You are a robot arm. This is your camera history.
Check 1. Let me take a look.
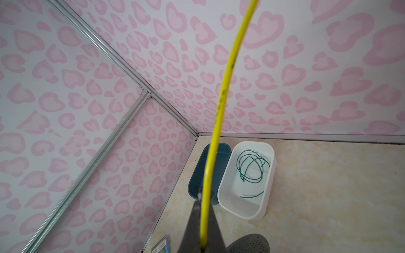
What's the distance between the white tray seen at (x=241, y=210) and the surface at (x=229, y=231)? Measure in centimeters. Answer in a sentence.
It comes to 7.9cm.
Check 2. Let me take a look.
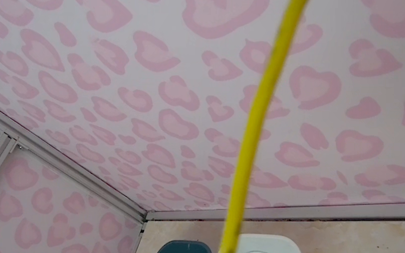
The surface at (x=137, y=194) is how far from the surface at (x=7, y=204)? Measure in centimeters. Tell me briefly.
Best guess: 30.3cm.
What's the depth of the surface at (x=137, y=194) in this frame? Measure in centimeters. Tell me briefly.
Around 85.8cm.
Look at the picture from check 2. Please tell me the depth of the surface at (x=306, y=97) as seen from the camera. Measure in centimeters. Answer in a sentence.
It's about 41.8cm away.
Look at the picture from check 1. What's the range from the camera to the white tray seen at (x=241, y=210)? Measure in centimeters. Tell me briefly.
47.8cm or so.
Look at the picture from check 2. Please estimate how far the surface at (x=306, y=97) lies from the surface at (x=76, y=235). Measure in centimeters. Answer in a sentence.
The distance is about 66.8cm.
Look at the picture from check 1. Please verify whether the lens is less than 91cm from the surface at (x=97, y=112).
Yes
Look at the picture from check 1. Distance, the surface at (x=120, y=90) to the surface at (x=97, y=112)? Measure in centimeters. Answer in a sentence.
That's roughly 13.9cm.
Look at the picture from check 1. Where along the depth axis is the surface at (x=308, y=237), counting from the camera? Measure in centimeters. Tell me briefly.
Maybe 35.8cm.
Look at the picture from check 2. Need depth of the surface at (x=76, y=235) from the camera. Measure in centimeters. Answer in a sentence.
It's about 81.5cm away.
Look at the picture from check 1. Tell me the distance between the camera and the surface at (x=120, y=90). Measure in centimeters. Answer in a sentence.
It's about 69.4cm away.
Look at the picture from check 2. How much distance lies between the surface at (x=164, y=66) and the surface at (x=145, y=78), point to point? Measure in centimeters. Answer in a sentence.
I get 4.3cm.
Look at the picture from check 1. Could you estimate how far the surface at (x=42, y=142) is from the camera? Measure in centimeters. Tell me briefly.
Roughly 52.8cm from the viewpoint.
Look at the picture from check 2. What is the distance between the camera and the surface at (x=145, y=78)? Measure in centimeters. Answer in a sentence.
I'd say 48.9cm.
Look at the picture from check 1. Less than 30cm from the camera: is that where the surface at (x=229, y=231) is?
No
